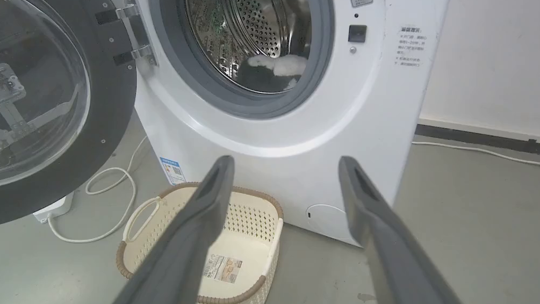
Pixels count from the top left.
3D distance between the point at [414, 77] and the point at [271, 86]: 332 mm.
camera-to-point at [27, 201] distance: 452 mm.
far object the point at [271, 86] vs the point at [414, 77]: The point at [271, 86].
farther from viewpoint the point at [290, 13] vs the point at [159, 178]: The point at [159, 178].
